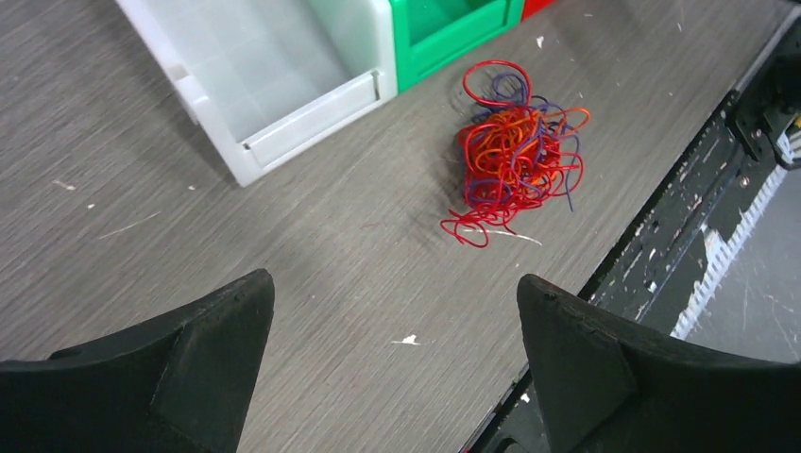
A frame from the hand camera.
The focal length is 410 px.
Is the white bin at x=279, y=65 left or right of the robot hand? Tell me briefly.

Pretty sure it's left.

How far should the end effector advance along its axis to be level with the white bin? Tell me briefly.

Looks like 182 mm.

